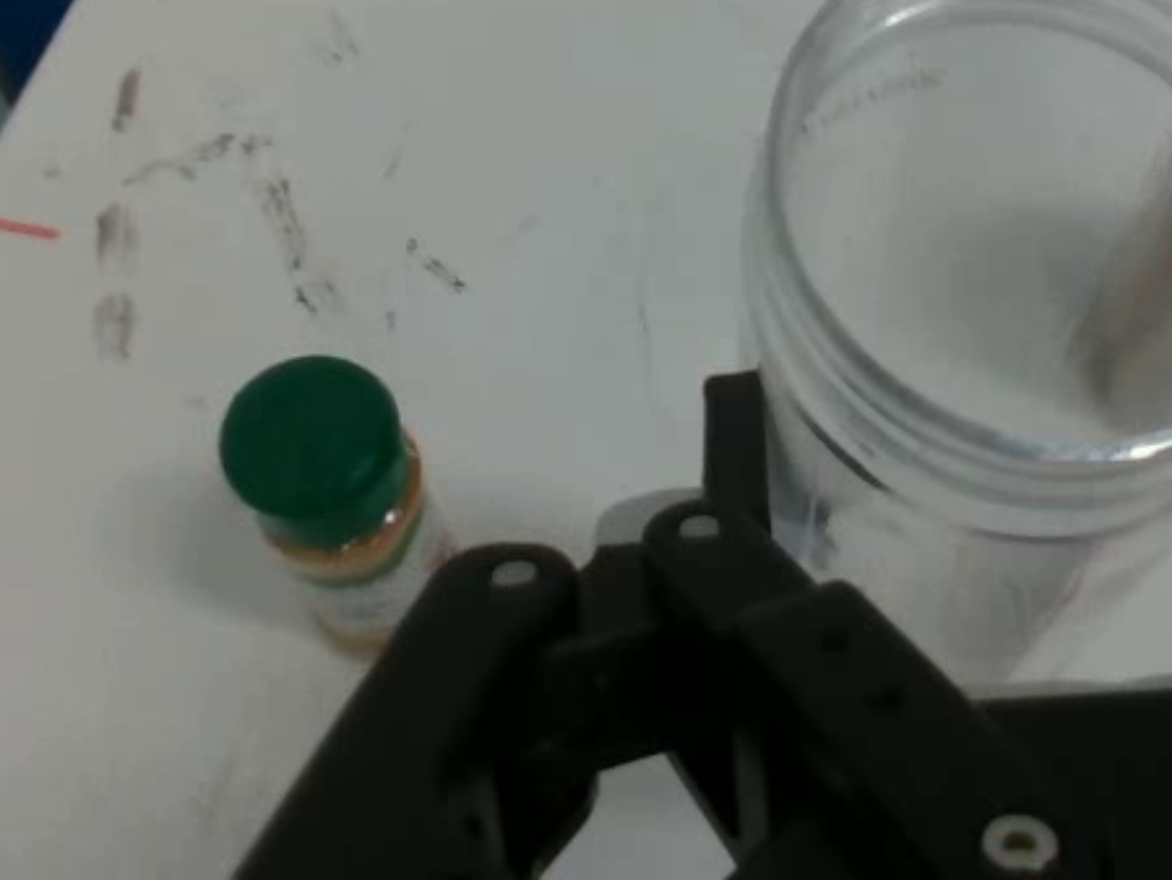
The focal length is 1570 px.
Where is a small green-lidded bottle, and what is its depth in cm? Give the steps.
Location: (319, 456)
Endpoints: (272, 540), (415, 449)
Apparent size = √((415 - 272)² + (540 - 449)²) = 169 px
True size ≈ 3.4 cm
Distance = focal length · true size / apparent size = 1570 · 3.4 / 169 = 31.6 cm
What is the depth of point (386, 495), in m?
0.337
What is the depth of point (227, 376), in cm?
44.7
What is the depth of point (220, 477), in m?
0.431
